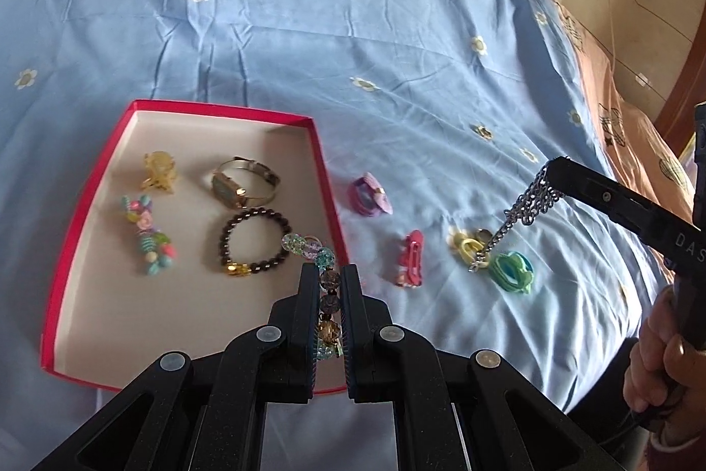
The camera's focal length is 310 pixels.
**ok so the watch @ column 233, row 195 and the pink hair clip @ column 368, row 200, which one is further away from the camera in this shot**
Out of the watch @ column 233, row 195 and the pink hair clip @ column 368, row 200, the one further from the camera is the pink hair clip.

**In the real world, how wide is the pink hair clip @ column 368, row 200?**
The width of the pink hair clip @ column 368, row 200 is 0.035 metres.

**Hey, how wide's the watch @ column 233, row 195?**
The width across the watch @ column 233, row 195 works out to 0.059 metres.

